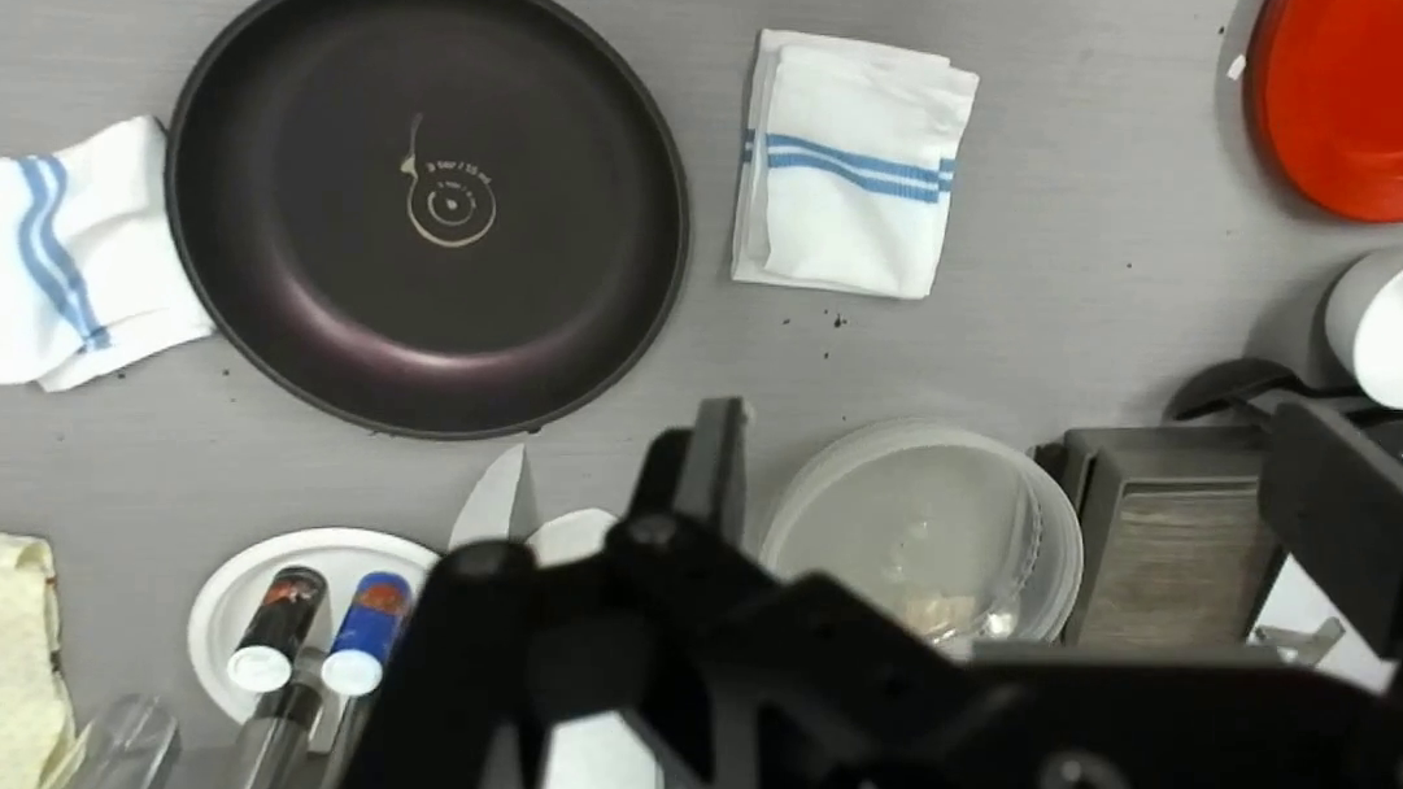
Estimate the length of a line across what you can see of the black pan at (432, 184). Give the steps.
Physical size: about 31.1 cm
Opposite edges: (250, 9), (603, 389)
Size in pixels = sqrt((603 - 250)^2 + (389 - 9)^2) = 519 px
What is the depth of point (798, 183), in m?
0.66
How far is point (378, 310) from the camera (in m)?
0.67
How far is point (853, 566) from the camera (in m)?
0.79
